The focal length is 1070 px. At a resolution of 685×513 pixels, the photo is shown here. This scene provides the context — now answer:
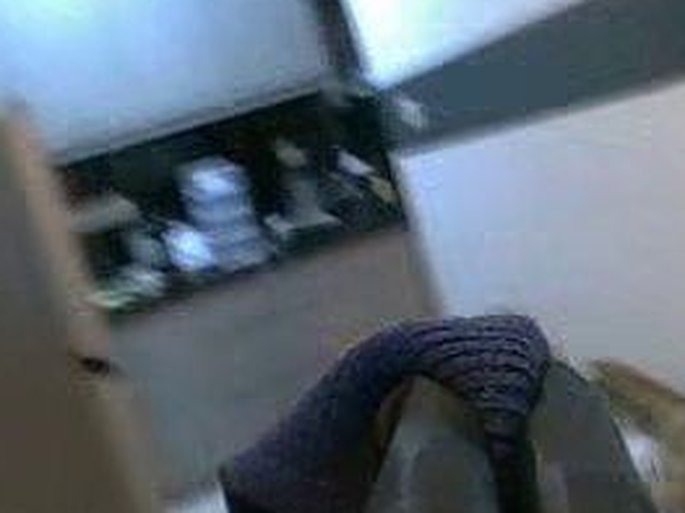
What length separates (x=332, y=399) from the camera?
0.350 ft

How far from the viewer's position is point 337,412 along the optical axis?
0.105 metres

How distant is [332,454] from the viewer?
10.6 cm

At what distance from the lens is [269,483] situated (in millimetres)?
113

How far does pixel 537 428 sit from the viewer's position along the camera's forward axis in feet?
0.280

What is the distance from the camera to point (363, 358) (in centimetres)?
10.5

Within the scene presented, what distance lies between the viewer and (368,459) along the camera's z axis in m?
0.103
